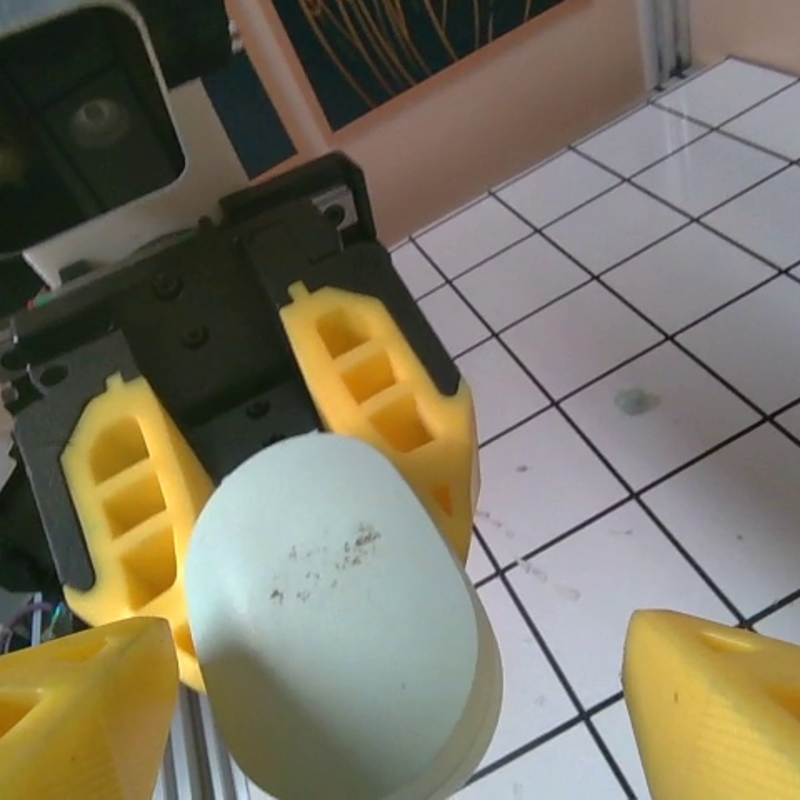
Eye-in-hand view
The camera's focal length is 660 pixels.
[request] Starting at the gripper's fingertips, how far do you go along each camera axis (x forward, y right, z down) to get to the earbud? Answer in mm as x, y, z.
[reply] [380, 175, -39]
